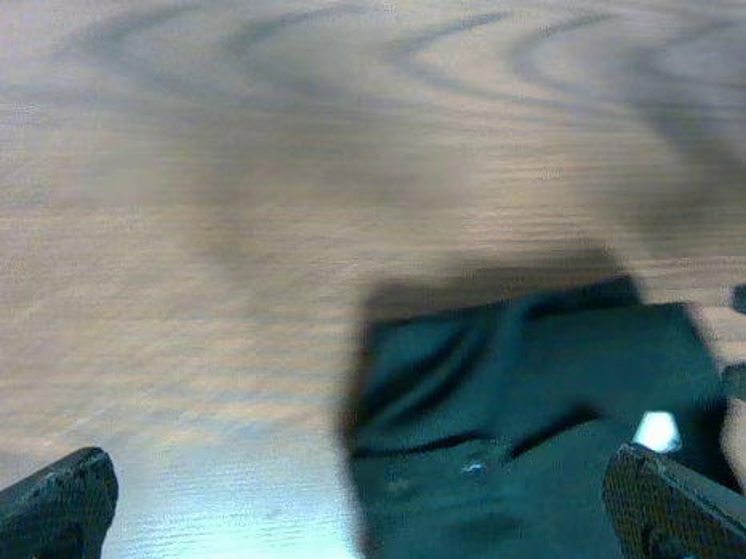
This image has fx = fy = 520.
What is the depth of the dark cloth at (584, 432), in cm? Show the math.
True size ≈ 22.5 cm
Edge pixels: (352, 476), (725, 407)
Apparent size = √((725 − 352)² + (476 − 407)²) = 379 px
Distance from the camera = focal length × true size ÷ apparent size = 520 × 22.5 ÷ 379 = 30.9 cm
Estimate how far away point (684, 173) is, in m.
0.393
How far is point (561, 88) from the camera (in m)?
0.387
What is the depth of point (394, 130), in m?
0.357
